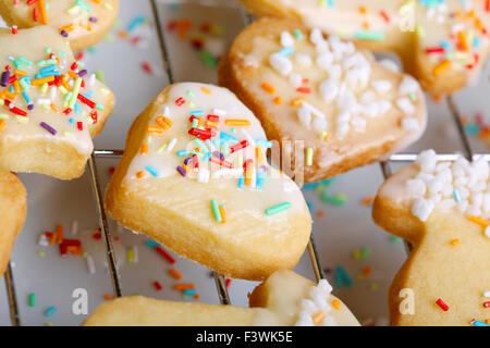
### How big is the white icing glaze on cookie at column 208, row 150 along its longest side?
0.043 m

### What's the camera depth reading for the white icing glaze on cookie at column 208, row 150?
0.272 m

